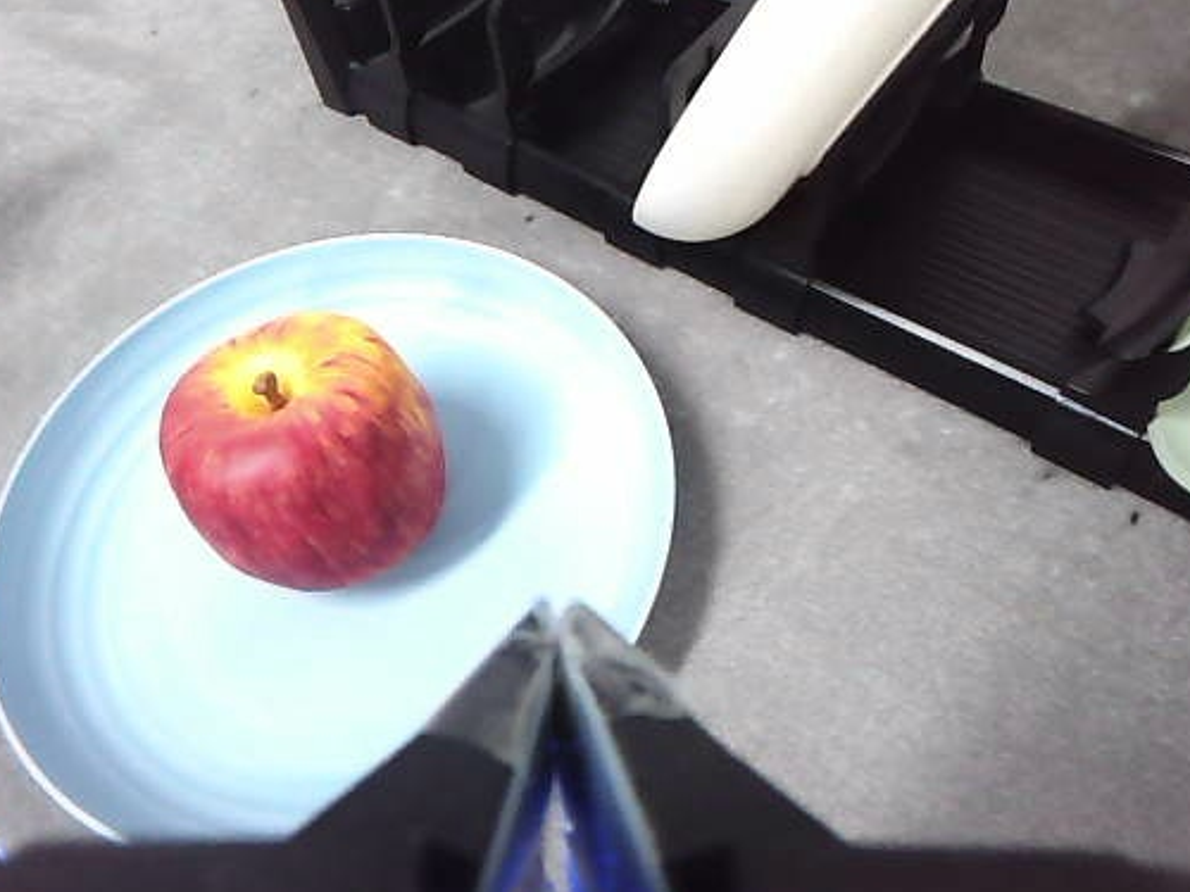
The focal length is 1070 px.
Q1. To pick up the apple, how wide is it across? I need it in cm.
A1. 6.9

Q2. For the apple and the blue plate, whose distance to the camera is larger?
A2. blue plate

